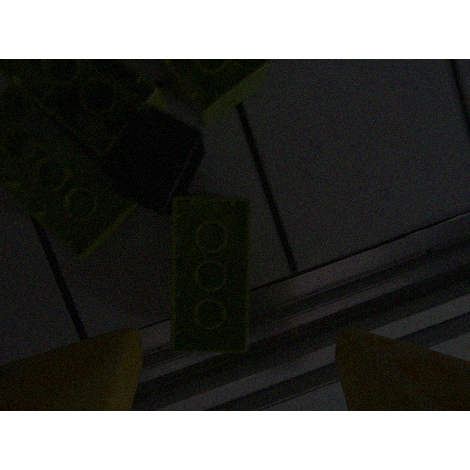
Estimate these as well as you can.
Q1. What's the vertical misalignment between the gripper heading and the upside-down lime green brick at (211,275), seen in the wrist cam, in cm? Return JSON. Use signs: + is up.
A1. {"up_cm": 0.5}

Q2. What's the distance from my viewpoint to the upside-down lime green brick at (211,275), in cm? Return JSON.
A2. {"estimate_cm": 11.9}

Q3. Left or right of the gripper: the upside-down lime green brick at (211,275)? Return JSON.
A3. {"estimate": "left"}

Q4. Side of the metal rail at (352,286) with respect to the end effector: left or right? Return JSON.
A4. {"estimate": "right"}

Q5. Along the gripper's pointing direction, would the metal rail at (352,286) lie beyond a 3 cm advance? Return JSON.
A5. {"estimate": true}

